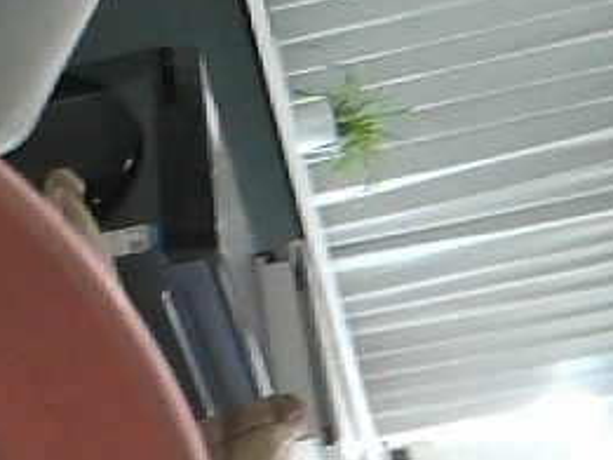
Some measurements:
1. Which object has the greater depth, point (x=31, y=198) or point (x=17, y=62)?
Point (x=17, y=62).
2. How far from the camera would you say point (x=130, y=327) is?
The camera is 12.1 cm from point (x=130, y=327).
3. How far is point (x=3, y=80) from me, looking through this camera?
102.1 cm from the camera.
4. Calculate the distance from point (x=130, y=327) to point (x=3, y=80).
Roughly 94.5 cm.
